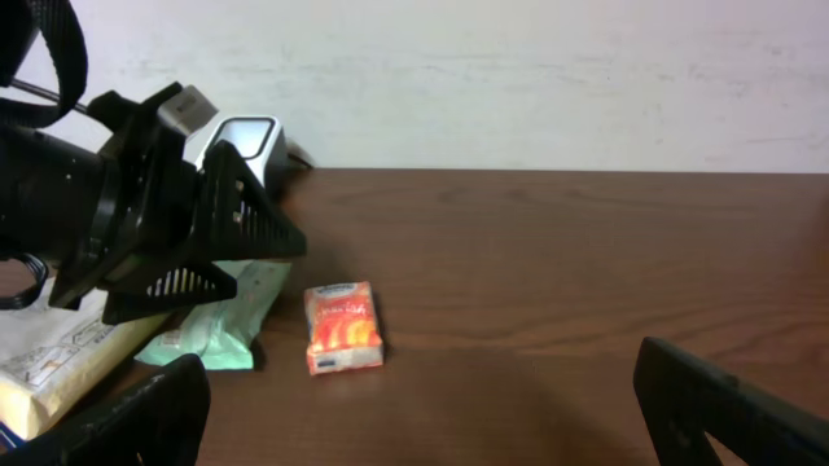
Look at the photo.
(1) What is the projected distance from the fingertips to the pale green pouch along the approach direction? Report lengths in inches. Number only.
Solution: 6.4
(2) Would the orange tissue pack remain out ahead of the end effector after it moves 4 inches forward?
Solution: Yes.
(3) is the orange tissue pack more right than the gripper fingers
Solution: No.
